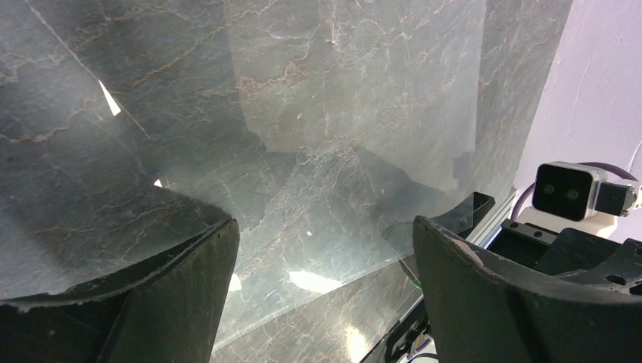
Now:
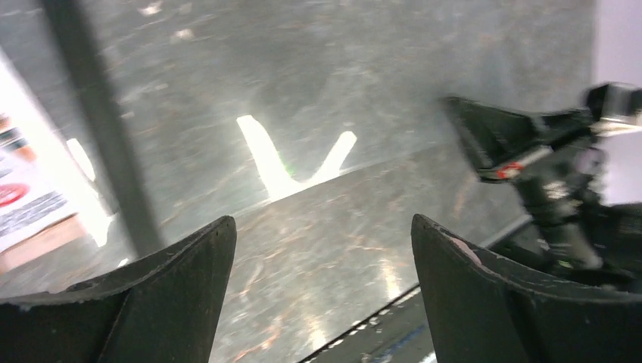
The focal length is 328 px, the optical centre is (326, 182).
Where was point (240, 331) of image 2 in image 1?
out of view
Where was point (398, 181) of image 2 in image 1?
[357, 277]
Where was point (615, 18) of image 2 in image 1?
[571, 57]
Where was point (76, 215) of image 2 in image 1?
out of view
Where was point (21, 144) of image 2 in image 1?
out of view
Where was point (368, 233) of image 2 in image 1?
[313, 349]
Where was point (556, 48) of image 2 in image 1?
[524, 86]
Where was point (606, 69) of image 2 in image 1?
[547, 106]
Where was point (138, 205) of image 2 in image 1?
out of view
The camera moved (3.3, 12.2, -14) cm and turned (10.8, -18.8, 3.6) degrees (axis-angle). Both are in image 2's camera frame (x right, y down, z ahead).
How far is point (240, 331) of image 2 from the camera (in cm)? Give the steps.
In image 1: out of view, so can't triangulate
Depth by eye ≈ 30.8 cm
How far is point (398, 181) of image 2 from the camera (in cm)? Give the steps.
In image 1: (357, 277)
Lens distortion: small
With the camera's turn undone = (357, 277) rotated by (-10.8, 18.8, -3.6) degrees = (491, 357)
Parallax in y = 357 - 181 = 176 px
Pixels from centre = 357 - 182 = 175 px
Depth = (focal length · move down - pixels from centre · move ahead) / parallax = (328 · 12.2 - 175 · (-14)) / 176 = (4001.6 - (-2450)) / 176 = 6451.6 / 176 = 36.7 cm
